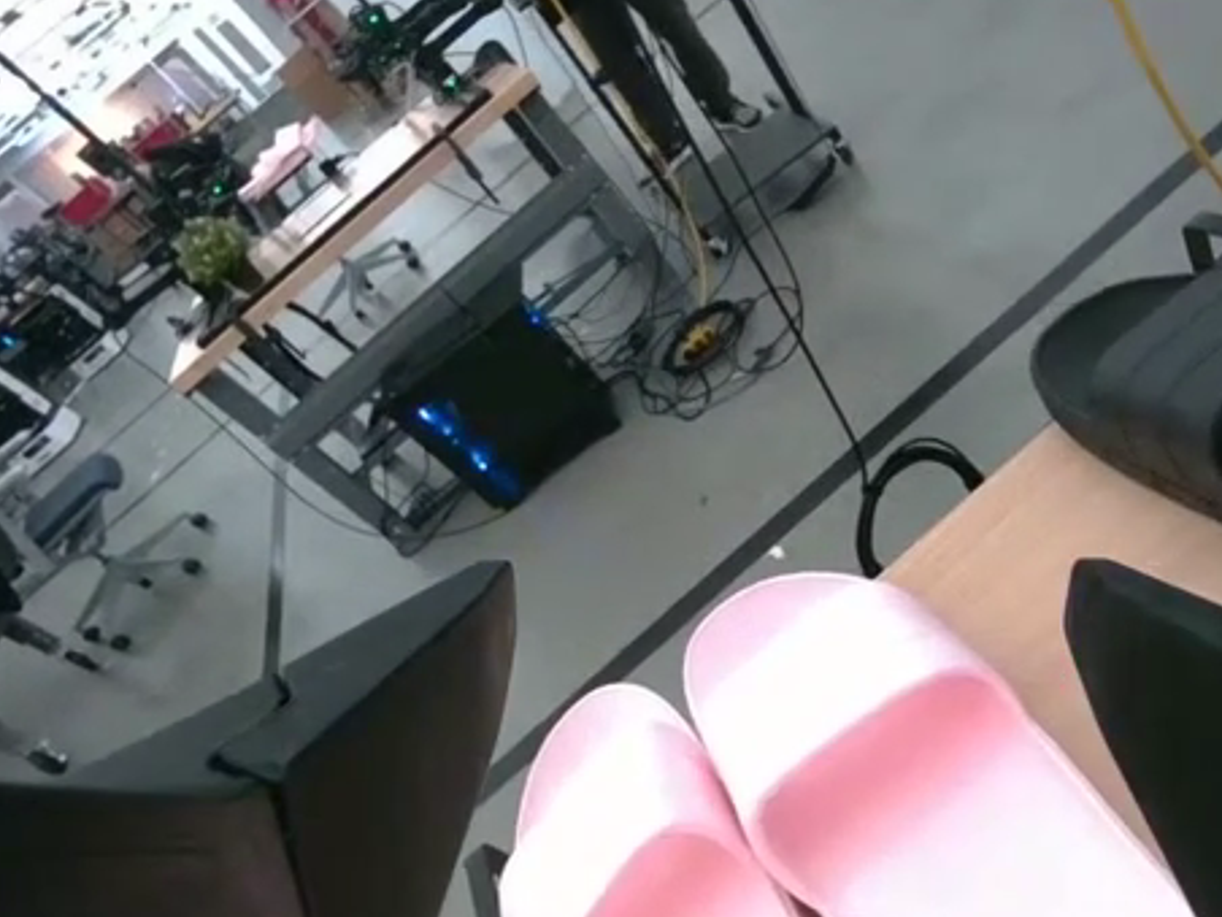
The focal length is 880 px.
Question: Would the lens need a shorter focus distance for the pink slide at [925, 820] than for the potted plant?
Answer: yes

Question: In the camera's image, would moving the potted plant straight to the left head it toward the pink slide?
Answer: no

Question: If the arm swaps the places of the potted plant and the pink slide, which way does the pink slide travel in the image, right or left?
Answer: left

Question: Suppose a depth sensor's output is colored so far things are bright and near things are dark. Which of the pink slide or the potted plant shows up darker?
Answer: the pink slide

